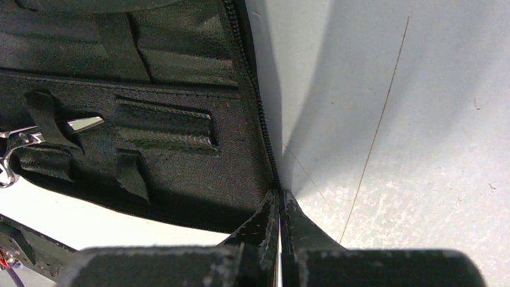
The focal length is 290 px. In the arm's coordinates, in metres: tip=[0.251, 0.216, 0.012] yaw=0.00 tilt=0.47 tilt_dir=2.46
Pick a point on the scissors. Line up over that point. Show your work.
Scissors: pixel (26, 136)
Where the gripper would land: (281, 193)
Gap right in the picture: about -0.169 m
Gap up in the picture: about 0.009 m
Picture right, in the arm's axes = (cos(yaw), sin(yaw)) = (cos(0.00), sin(0.00)) = (1.000, 0.000)
Picture up, in the arm's axes = (-sin(yaw), cos(yaw)) = (0.000, 1.000)
Move = gap right * picture right + gap up * picture up = -0.169 * (1.000, 0.000) + 0.009 * (0.000, 1.000) = (-0.169, 0.009) m
Goal = tip + move = (0.251, 0.216) + (-0.169, 0.009) = (0.082, 0.225) m
Distance to move = sqrt((-0.169)^2 + 0.009^2) = 0.169 m
Lined up to begin with (within 0.02 m)? 0.169 >= 0.02, so no
